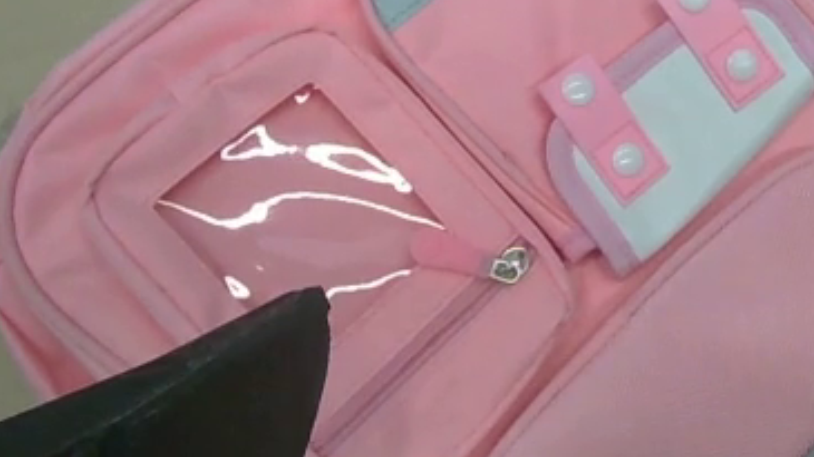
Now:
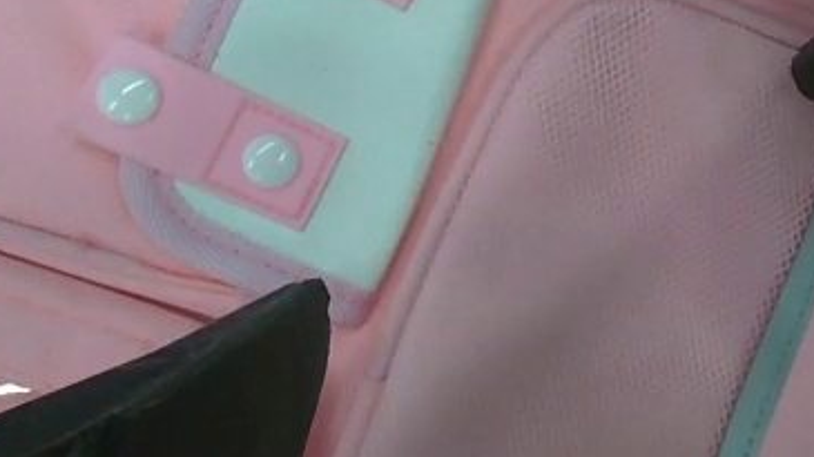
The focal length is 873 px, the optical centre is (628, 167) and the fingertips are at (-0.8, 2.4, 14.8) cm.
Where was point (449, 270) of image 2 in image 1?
[694, 270]
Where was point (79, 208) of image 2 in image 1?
[515, 136]
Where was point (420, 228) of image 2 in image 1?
[683, 238]
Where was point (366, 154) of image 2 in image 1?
[677, 180]
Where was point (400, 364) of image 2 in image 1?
[644, 311]
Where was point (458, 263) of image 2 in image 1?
[701, 268]
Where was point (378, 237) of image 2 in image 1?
[661, 231]
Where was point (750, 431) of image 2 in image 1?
out of view
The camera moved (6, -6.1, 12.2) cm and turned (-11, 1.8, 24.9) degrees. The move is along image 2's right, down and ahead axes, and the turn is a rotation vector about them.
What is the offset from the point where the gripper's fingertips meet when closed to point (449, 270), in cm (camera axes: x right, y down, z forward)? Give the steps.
Match in image 1: (694, 270)
Lens distortion: small
Without the rotation = (694, 270) rotated by (11, -1.8, -24.9) degrees = (668, 76)
Shift in x = 668 - 449 = 219 px
Pixels from centre = 668 - 628 = 40 px
Depth = (focal length * move right - pixels from centre * move ahead) / shift = (873 * 6 - 40 * 12.2) / 219 = (5238 - 488) / 219 = 4750 / 219 = 21.7 cm
Right of the camera = (x - centre x) * depth / focal length = (449 - 628) * 21.7 / 873 = -4.4 cm
Down from the camera = (y - centre y) * depth / focal length = (270 - 167) * 21.7 / 873 = 2.6 cm
From the fingertips = (right, down, depth) - fingertips = (-4.4, 2.6, 21.7) - (-0.8, 2.4, 14.8) = (-3.6, 0.2, 6.9) cm
Is that point where the fingertips would close? no
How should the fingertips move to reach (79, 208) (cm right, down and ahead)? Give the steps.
Match in image 1: (515, 136)
Lens distortion: small
Without the rotation = (515, 136) rotated by (11, -1.8, -24.9) degrees = (446, 28)
Shift in x = 446 - 79 = 367 px
Pixels from centre = 446 - 628 = -182 px
Depth = (focal length * move right - pixels from centre * move ahead) / shift = (873 * 6 - (-182) * 12.2) / 367 = (5238 - (-2220.4)) / 367 = 7458.4 / 367 = 20.3 cm
Right of the camera = (x - centre x) * depth / focal length = (79 - 628) * 20.3 / 873 = -12.8 cm
Down from the camera = (y - centre y) * depth / focal length = (208 - 167) * 20.3 / 873 = 1.0 cm
From the fingertips = (right, down, depth) - fingertips = (-12.8, 1.0, 20.3) - (-0.8, 2.4, 14.8) = (-12.0, -1.4, 5.5) cm
Is that point where the fingertips would close? no
